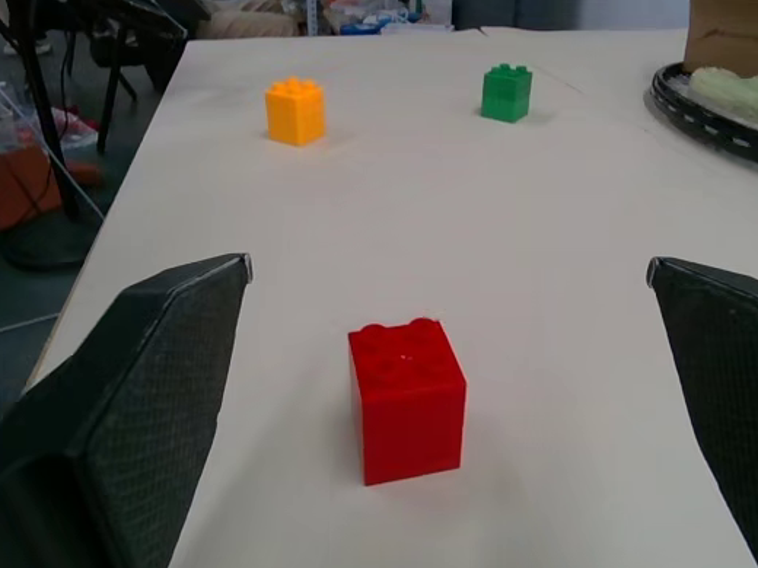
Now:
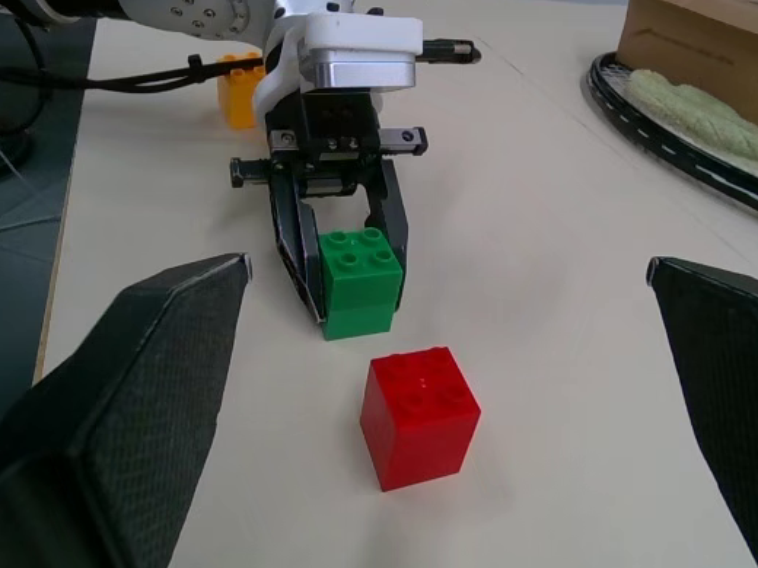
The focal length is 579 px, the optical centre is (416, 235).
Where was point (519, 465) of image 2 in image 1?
[533, 461]
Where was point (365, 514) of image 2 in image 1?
[341, 509]
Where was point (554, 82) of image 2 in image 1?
[614, 96]
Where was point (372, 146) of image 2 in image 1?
moved
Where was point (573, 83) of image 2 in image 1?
[637, 97]
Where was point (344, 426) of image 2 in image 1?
[335, 418]
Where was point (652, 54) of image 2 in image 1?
[721, 55]
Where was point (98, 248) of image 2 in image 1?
[124, 262]
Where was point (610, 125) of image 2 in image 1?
[675, 130]
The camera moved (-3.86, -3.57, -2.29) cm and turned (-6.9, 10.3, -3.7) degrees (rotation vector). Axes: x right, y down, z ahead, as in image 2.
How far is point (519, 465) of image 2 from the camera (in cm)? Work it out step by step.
Match in image 1: (533, 461)
Lens distortion: small
With the camera's turn undone = (533, 461) rotated by (6.9, -10.3, 3.7) degrees = (413, 384)
Shift in x = 413 - 519 = -106 px
Pixels from centre = 413 - 416 = -3 px
Depth = (focal length * move right - pixels from centre * move ahead) / shift = (579 * (-3.86) - (-3) * (-2.29)) / (-106) = (-2234.94 - 6.87) / (-106) = -2241.81 / (-106) = 21.1 cm
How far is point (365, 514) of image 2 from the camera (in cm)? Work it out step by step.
Match in image 1: (341, 509)
Lens distortion: small
With the camera's turn undone = (341, 509) rotated by (6.9, -10.3, 3.7) degrees = (222, 429)
Shift in x = 222 - 365 = -143 px
Pixels from centre = 222 - 416 = -194 px
Depth = (focal length * move right - pixels from centre * move ahead) / shift = (579 * (-3.86) - (-194) * (-2.29)) / (-143) = (-2234.94 - 444.26) / (-143) = -2679.2 / (-143) = 18.7 cm
